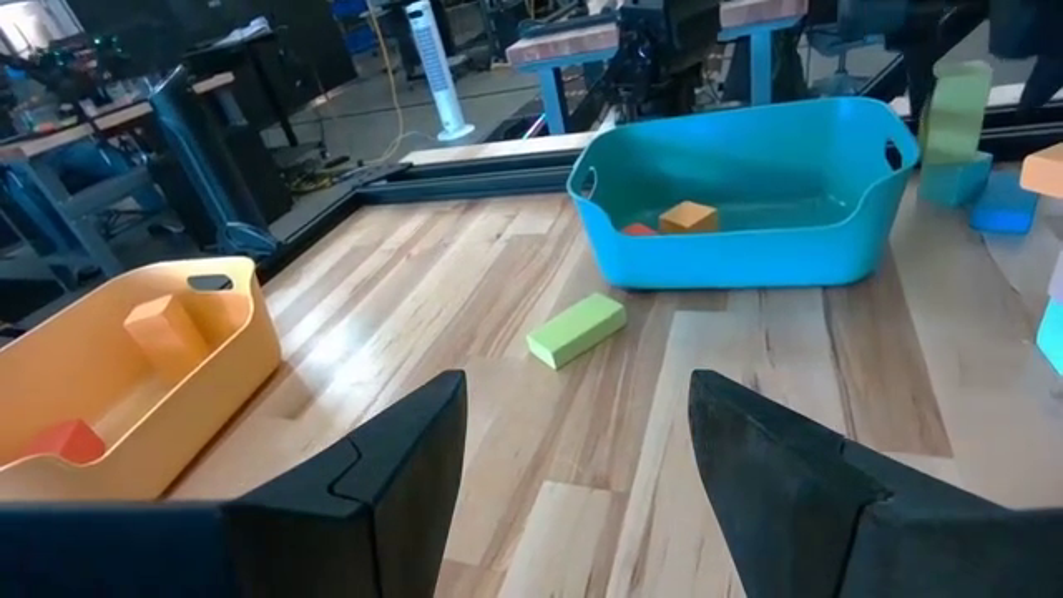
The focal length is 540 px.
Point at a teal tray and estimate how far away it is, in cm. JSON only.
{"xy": [781, 163], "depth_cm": 41.8}
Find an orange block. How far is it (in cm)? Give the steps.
Location: (691, 216)
Endpoints: (660, 216), (716, 216)
Size in the image = 716 - 660 = 56 px
True size ≈ 4.0 cm
Depth = focal length · true size / size in the image = 540 · 4.0 / 56 = 38.6 cm
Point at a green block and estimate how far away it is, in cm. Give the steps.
Location: (582, 326)
Endpoints: (536, 355), (618, 304)
Size in the image = √((618 - 536)² + (355 - 304)²) = 97 px
True size ≈ 6.3 cm
Depth = focal length · true size / size in the image = 540 · 6.3 / 97 = 35.1 cm
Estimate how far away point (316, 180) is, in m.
3.599
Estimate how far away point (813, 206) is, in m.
0.420
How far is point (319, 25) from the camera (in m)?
4.215
